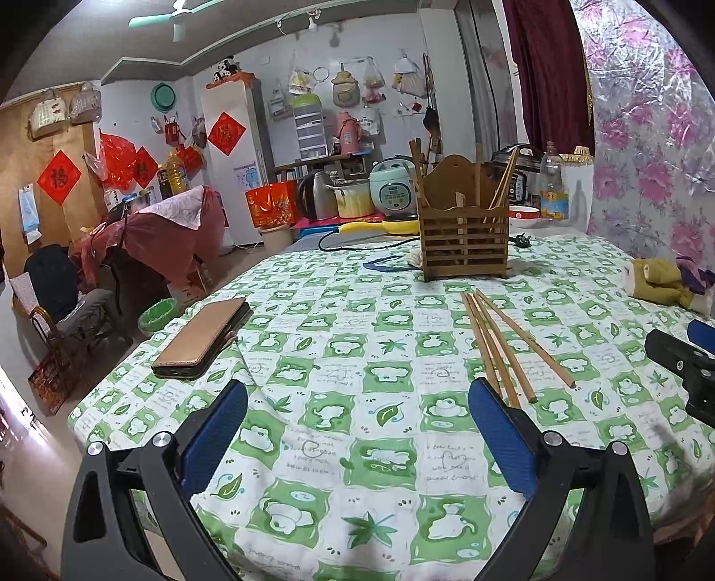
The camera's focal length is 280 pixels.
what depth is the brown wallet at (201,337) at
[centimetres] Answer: 30.5
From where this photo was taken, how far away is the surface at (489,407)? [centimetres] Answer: 9.2
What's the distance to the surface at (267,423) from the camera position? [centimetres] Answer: 19.1
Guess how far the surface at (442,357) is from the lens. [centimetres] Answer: 25.6
